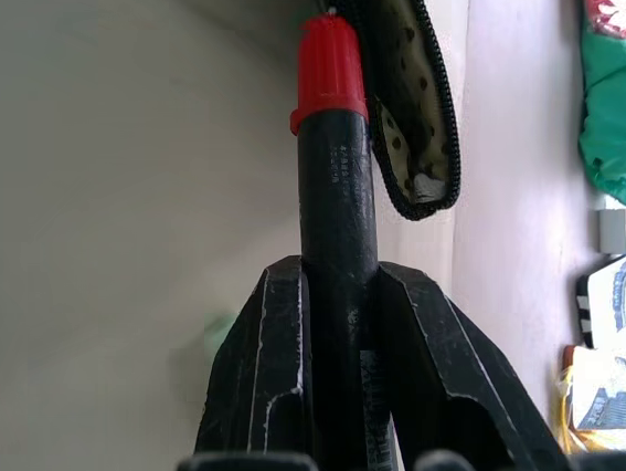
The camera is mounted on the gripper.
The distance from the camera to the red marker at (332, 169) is 9 centimeters.
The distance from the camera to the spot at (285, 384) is 6 centimeters.
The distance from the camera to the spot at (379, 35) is 11 centimeters.
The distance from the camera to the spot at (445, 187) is 13 centimeters.
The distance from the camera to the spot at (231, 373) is 6 centimeters.
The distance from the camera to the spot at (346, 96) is 10 centimeters.
